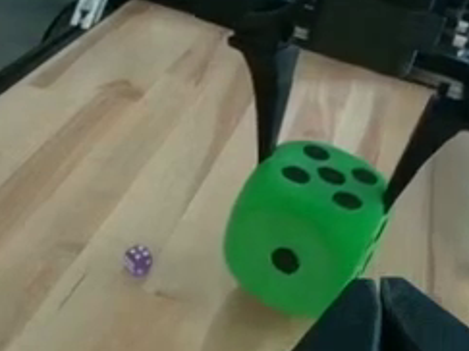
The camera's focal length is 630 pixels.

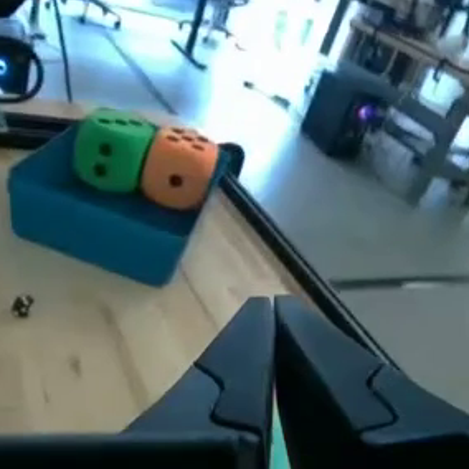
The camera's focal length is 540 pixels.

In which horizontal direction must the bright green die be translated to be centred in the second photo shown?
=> right
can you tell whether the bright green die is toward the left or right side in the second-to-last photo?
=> right
